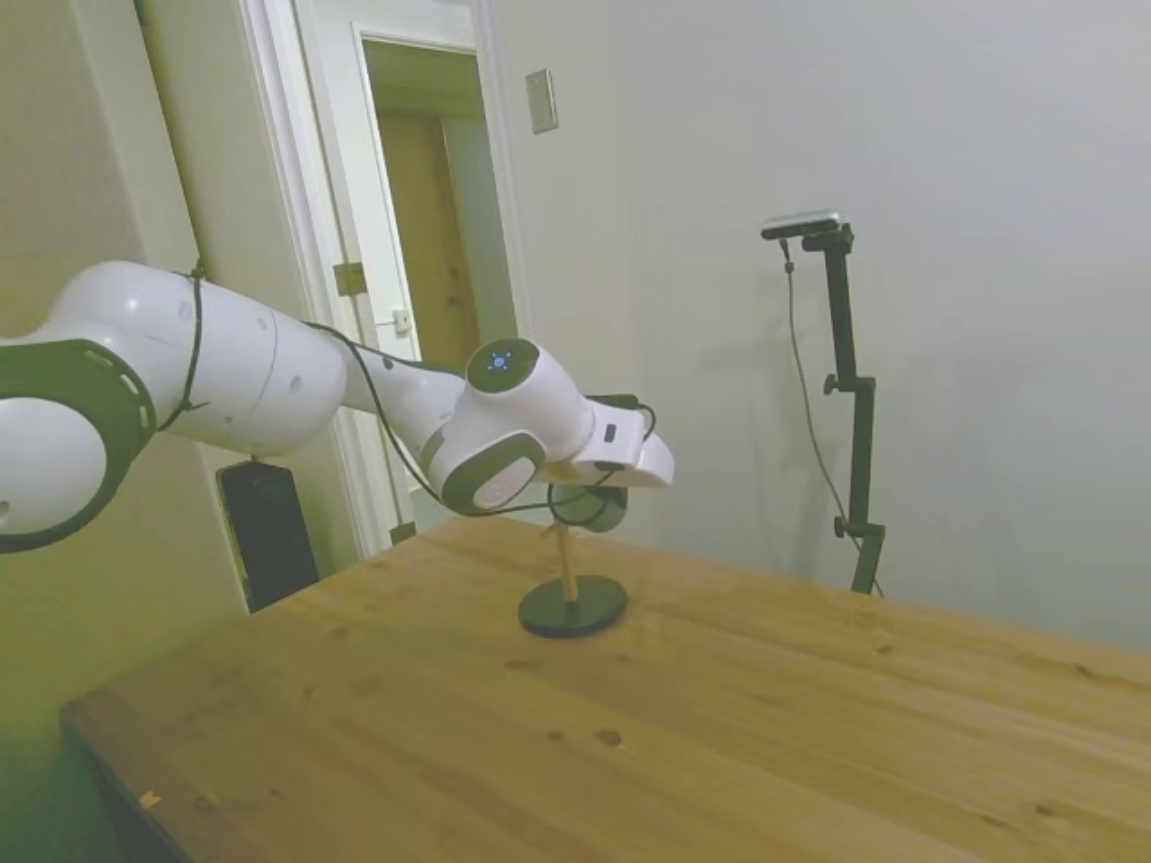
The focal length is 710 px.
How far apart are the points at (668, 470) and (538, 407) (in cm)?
20.1
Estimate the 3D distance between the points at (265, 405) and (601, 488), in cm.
46.3
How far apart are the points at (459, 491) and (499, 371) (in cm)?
12.2
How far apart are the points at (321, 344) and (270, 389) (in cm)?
6.8
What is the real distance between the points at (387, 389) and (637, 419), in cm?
26.1
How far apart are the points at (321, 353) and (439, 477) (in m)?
0.18
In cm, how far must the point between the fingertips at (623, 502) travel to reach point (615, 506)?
1.8
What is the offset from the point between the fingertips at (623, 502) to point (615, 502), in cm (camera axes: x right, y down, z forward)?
-1.1, -0.3, -2.7
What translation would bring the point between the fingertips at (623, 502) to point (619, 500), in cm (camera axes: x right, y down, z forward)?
-0.7, -0.6, -3.5
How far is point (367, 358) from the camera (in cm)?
66.9
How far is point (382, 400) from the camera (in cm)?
71.2
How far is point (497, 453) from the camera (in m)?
0.67
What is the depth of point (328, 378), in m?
0.54
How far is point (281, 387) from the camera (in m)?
0.50
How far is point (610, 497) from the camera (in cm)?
89.8
